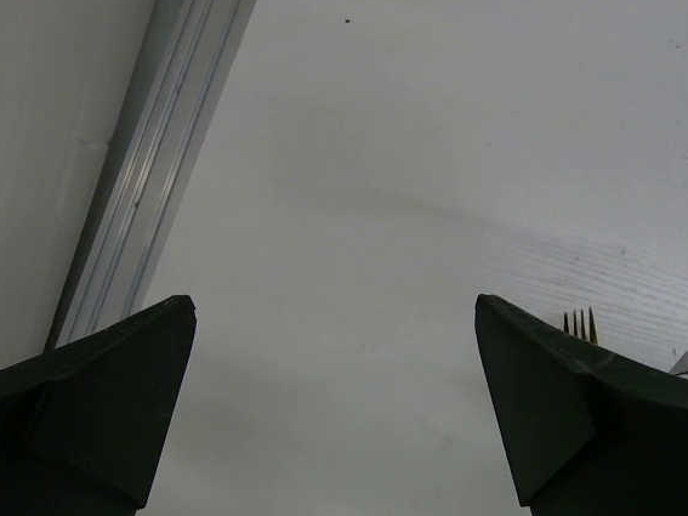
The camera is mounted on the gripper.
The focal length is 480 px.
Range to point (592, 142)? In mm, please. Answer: In camera coordinates, point (592, 142) has a depth of 372mm.
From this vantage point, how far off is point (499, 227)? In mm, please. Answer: Along the camera's viewing axis, point (499, 227) is 375mm out.
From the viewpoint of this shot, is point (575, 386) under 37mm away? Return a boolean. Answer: False
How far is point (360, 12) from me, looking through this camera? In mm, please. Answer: Relative to the camera, point (360, 12) sits at a depth of 430mm.
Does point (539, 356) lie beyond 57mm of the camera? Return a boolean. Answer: True
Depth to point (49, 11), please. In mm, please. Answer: From the lens, point (49, 11) is about 399mm away.
